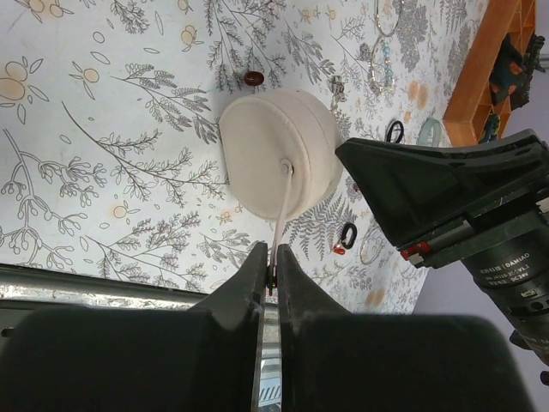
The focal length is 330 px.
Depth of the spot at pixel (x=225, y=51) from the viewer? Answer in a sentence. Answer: The range from the camera to the spot at pixel (x=225, y=51) is 260 mm.
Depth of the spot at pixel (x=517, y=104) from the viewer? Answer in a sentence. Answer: The range from the camera to the spot at pixel (x=517, y=104) is 752 mm.
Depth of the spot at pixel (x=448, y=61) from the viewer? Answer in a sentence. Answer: The range from the camera to the spot at pixel (x=448, y=61) is 567 mm.
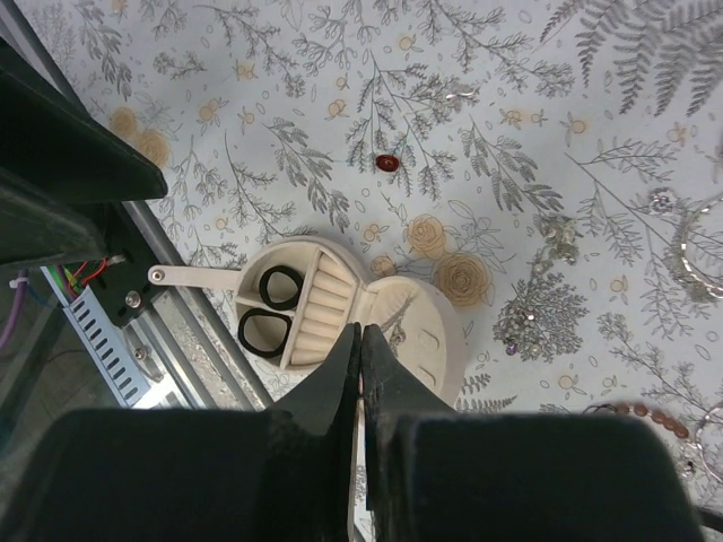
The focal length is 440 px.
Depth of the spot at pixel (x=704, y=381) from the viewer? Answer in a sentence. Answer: The range from the camera to the spot at pixel (x=704, y=381) is 275 mm.
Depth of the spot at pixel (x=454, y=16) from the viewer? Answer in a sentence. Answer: The range from the camera to the spot at pixel (x=454, y=16) is 308 mm.
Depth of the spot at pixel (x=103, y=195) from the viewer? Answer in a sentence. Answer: The range from the camera to the spot at pixel (x=103, y=195) is 181 mm.
